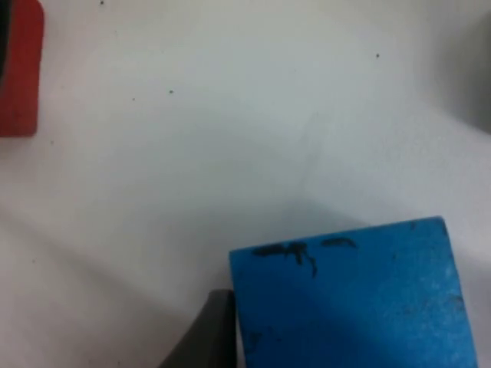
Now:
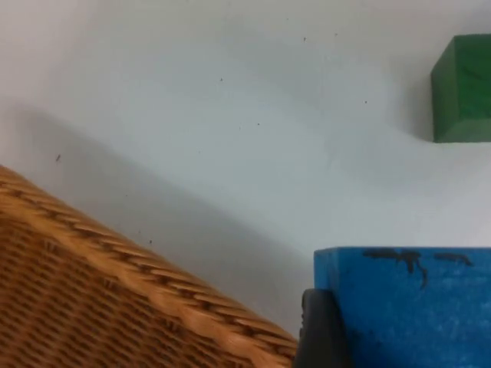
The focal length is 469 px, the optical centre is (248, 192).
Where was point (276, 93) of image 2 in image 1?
[205, 29]
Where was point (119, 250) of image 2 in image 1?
out of view
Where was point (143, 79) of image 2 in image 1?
out of view
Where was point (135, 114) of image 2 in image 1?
out of view
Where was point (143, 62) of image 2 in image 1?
out of view
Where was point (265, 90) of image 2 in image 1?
[183, 22]
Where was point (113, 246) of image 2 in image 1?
out of view
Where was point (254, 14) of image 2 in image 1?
out of view
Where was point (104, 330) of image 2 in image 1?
out of view
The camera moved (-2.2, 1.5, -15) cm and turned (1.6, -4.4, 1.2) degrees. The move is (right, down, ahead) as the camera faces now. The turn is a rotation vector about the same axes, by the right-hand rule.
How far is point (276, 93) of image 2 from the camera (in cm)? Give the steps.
Same point in image 1: (205, 29)
Lens distortion: small
Corrected for the turn = (205, 29) rotated by (-1.6, 4.4, -1.2) degrees = (238, 45)
Shift in y = 45 - 93 = -48 px
Pixels from centre = 45 - 192 = -147 px
Depth = (focal length · move down - pixels from centre · move ahead) / shift = (469 · 1.5 - (-147) · (-15)) / (-48) = (703.5 - 2205) / (-48) = -1501.5 / (-48) = 31.3 cm
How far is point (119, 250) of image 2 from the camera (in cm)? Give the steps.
Same point in image 1: out of view, so can't triangulate
Depth ≈ 24.6 cm
